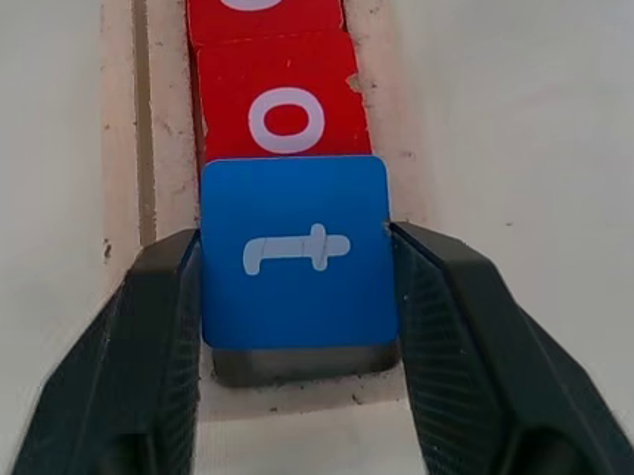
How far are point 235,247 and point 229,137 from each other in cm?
2.0

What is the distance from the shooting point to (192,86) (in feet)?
0.365

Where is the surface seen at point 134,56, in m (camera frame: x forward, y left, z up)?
(0.111, 0.036, 0.036)

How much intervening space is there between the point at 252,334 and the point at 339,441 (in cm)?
2.8

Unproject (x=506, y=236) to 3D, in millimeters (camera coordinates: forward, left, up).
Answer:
(116, -36, 0)

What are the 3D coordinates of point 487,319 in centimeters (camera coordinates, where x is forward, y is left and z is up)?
(7.0, -2.0, -0.9)

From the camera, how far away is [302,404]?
0.330ft

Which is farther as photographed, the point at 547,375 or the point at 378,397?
the point at 378,397

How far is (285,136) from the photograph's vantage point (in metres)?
0.102

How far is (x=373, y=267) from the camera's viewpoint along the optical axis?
9.5 centimetres

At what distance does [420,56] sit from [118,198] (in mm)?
69

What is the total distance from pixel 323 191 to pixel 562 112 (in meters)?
0.060

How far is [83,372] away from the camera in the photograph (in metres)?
0.064

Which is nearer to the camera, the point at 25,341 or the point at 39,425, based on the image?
the point at 39,425

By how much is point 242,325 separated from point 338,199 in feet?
0.083

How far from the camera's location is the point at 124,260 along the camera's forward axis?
10.4 cm

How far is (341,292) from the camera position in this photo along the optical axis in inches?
3.66

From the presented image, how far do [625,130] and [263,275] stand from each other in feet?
0.274

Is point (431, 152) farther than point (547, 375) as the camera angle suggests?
Yes

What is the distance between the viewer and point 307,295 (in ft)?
0.303

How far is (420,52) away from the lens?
12.4 centimetres
